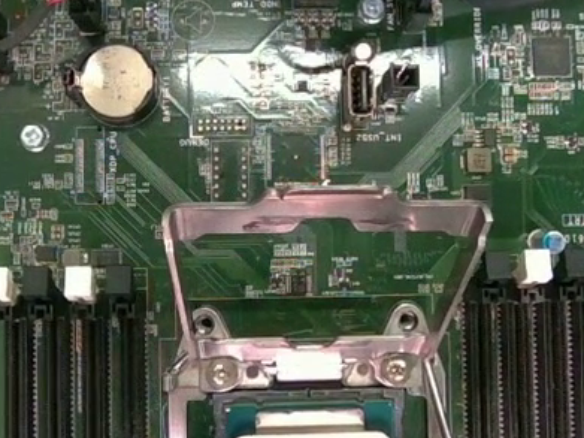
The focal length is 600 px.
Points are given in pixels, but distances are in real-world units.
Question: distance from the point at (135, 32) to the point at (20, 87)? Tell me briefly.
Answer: The distance is about 3.5 centimetres.

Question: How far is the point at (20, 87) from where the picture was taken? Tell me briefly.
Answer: Estimated at 16.3 centimetres.

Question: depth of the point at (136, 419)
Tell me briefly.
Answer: About 15.6 centimetres from the camera.

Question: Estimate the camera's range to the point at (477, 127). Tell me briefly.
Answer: Maybe 17.0 centimetres.

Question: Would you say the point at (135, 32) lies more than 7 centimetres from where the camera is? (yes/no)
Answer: yes

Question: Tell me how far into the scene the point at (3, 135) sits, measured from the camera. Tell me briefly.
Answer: 16.2 centimetres from the camera.

